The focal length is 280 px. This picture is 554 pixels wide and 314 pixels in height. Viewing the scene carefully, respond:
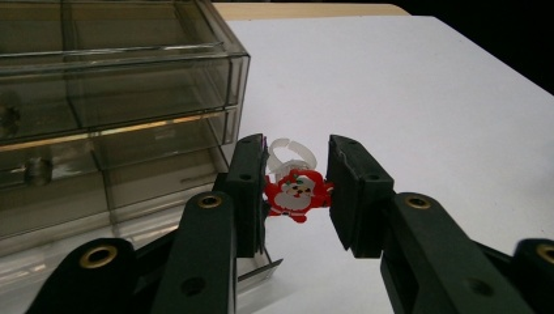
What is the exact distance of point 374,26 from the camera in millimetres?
458

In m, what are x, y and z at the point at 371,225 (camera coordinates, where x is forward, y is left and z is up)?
(0.082, -0.027, -0.020)

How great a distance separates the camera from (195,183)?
209mm

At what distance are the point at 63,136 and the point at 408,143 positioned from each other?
0.281m

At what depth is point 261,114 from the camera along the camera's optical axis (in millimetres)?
269

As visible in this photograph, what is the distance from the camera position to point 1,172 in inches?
5.13

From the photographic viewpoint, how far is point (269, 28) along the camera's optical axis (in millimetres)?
383

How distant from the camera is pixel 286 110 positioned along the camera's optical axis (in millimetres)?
280

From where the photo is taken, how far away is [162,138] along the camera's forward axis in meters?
0.161

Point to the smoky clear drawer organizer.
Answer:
[119, 98]

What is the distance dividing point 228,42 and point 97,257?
0.386 feet

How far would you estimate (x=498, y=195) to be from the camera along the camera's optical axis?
26.6 centimetres

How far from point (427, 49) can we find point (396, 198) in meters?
0.464

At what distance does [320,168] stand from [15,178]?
0.194 metres

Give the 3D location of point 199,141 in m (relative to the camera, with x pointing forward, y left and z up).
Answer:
(0.177, 0.049, 0.010)

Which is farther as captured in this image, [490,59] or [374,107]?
[490,59]

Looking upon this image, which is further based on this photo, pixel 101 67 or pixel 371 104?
pixel 371 104
